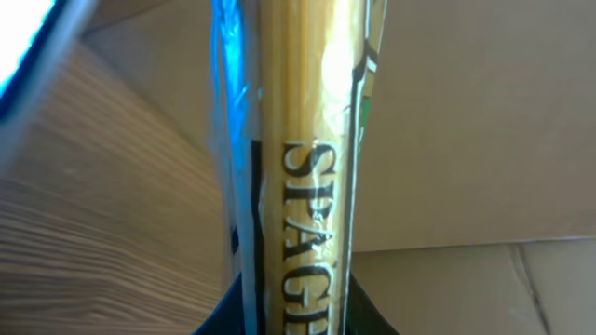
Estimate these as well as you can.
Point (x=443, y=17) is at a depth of 8.3 in.
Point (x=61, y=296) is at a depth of 6.4 in.
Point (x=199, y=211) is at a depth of 11.4 in.
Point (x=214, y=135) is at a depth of 12.8 in.
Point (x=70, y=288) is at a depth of 6.6 in.
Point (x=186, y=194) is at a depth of 10.9 in.
